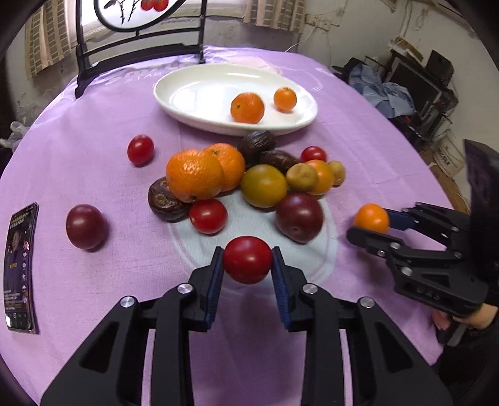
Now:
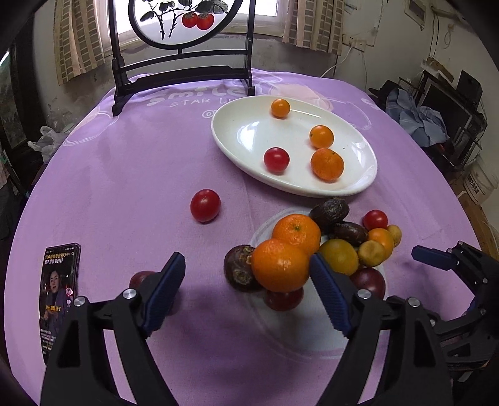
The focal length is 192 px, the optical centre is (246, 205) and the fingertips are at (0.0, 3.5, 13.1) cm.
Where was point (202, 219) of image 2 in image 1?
[138, 162]
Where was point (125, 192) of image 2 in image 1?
[79, 152]
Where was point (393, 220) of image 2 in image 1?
[335, 158]
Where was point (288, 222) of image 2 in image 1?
[208, 149]
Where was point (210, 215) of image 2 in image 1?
[144, 158]
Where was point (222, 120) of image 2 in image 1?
[166, 84]
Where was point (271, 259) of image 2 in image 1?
[177, 165]
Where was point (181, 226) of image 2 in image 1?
[120, 171]
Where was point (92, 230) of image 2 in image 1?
[49, 188]
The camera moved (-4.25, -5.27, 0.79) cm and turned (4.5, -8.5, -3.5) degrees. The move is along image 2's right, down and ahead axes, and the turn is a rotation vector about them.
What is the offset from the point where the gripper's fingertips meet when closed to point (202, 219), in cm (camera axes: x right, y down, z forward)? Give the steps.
Match in image 1: (138, 162)
Lens distortion: too large to triangulate
Depth ≈ 18.6 cm
Right of the camera = (x - centre x) * depth / focal length = (202 - 246) * 18.6 / 192 = -4.3 cm
Down from the camera = (y - centre y) * depth / focal length = (219 - 205) * 18.6 / 192 = 1.4 cm
From the fingertips = (right, down, depth) - fingertips = (-4.3, 1.4, 18.6) - (0.0, 3.5, 13.1) = (-4.3, -2.1, 5.5) cm
If I closed now, would that point be between the fingertips? no
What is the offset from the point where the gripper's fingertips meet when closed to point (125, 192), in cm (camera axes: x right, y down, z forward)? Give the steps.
Match in image 1: (79, 152)
Lens distortion: too large to triangulate
Depth ≈ 21.0 cm
Right of the camera ≈ -15.4 cm
Down from the camera ≈ -1.7 cm
From the fingertips = (right, down, depth) - fingertips = (-15.4, -1.7, 21.0) - (0.0, 3.5, 13.1) = (-15.4, -5.2, 7.9) cm
If I closed now, would that point be between the fingertips? no
